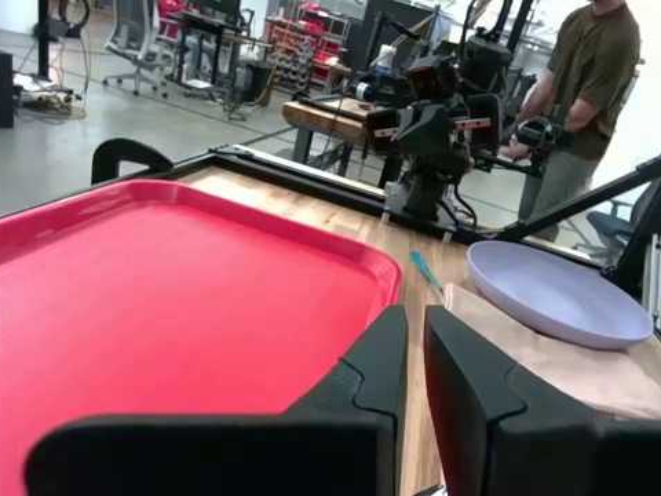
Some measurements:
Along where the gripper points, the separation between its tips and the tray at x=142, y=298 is 24.7 centimeters.
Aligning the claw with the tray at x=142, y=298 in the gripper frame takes 21.4 centimeters to the left and 11.2 centimeters down.
